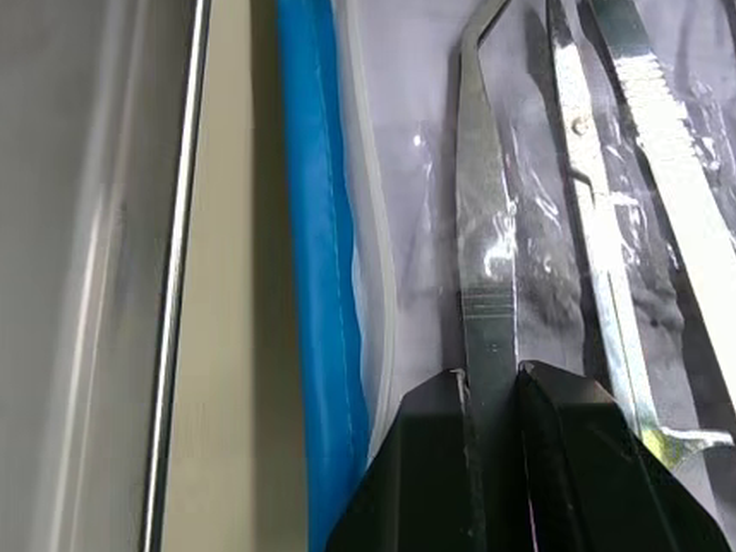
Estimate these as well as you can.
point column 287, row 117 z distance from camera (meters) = 0.14
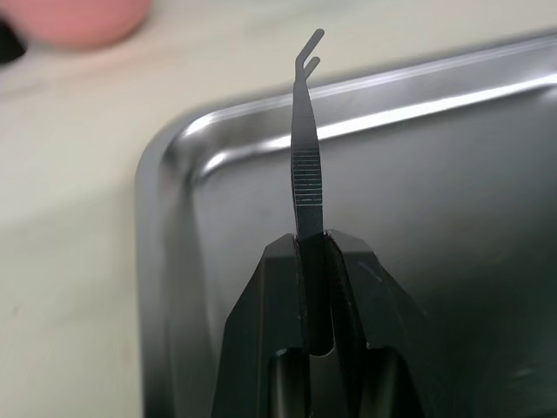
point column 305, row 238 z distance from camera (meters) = 0.09
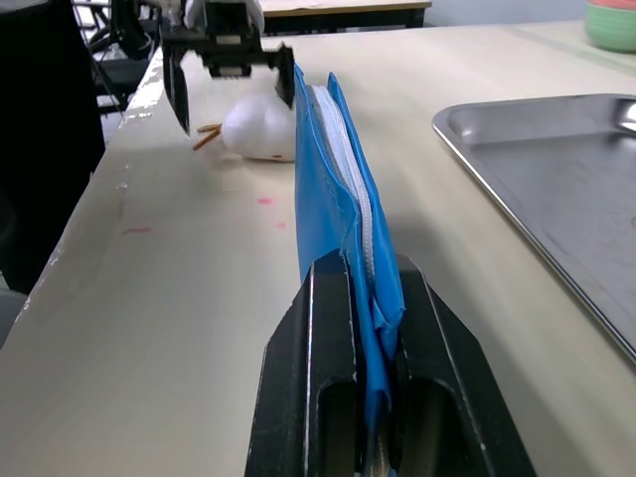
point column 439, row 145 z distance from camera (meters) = 0.32
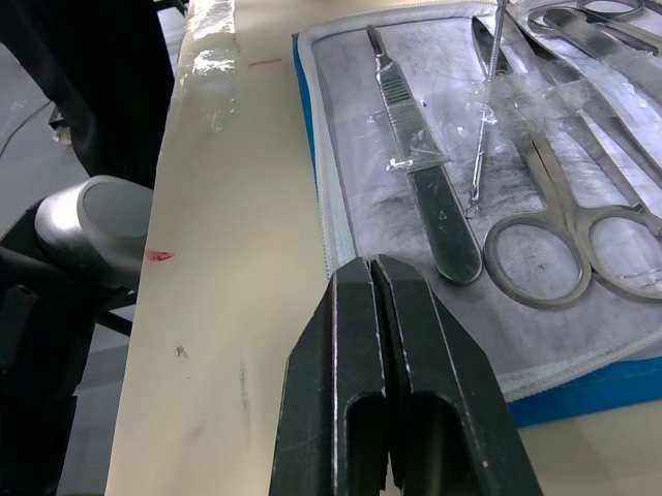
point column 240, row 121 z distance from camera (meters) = 0.17
